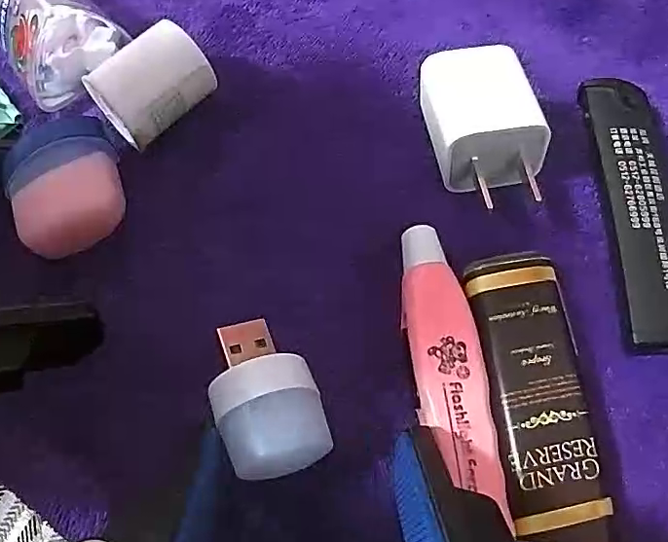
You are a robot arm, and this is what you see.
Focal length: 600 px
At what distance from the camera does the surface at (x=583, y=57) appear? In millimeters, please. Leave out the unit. 170
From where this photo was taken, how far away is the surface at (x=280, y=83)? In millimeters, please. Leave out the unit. 181
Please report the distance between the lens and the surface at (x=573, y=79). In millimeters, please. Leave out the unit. 168
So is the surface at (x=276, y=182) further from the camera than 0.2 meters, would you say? No.
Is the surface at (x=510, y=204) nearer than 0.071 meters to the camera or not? No.
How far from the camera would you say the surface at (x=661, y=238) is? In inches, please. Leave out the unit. 5.2
